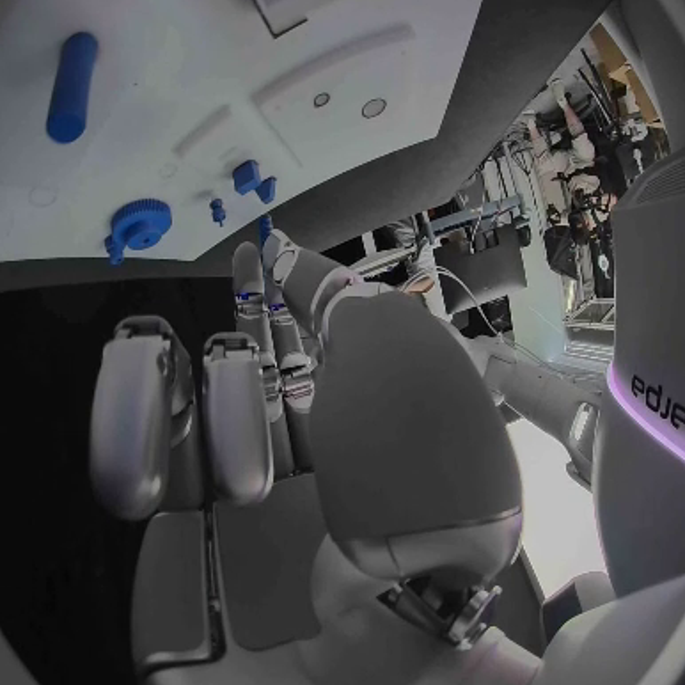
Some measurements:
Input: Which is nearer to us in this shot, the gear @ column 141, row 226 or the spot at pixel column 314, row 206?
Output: The gear @ column 141, row 226
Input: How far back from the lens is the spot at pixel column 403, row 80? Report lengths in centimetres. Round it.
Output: Roughly 14 centimetres
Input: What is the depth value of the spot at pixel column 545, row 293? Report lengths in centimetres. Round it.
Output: Roughly 213 centimetres
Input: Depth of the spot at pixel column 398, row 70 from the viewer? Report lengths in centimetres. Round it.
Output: Roughly 13 centimetres
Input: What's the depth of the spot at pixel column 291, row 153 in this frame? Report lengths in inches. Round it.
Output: Roughly 8 inches
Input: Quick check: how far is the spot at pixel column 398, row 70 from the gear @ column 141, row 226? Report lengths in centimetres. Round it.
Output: Roughly 24 centimetres
